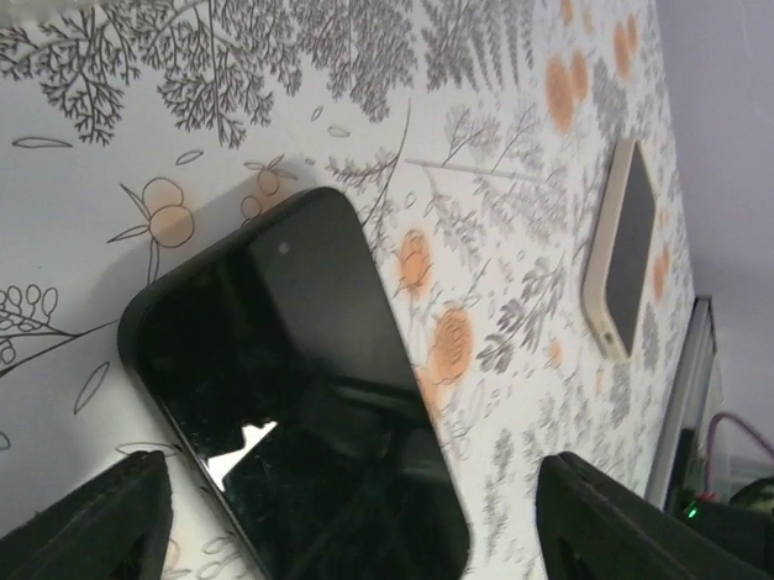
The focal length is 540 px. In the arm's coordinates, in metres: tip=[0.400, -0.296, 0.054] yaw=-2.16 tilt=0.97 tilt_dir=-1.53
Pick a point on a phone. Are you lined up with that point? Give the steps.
Phone: at (261, 344)
Spot straight below the gripper: (236, 451)
Gap right in the image: about 0.006 m
Gap up in the image: about 0.023 m
Image right, in the arm's axes = (cos(yaw), sin(yaw)) = (cos(-2.16), sin(-2.16)) = (-0.556, -0.831)
Image up, in the arm's axes = (-sin(yaw), cos(yaw)) = (0.831, -0.556)
Move = gap right * image right + gap up * image up = 0.006 * (-0.556, -0.831) + 0.023 * (0.831, -0.556) = (0.016, -0.018) m
Goal = tip + move = (0.400, -0.296) + (0.016, -0.018) = (0.416, -0.314) m
Distance to move = sqrt(0.016^2 + (-0.018)^2) = 0.024 m
Lined up (within 0.02 m)? 0.024 >= 0.02, so no
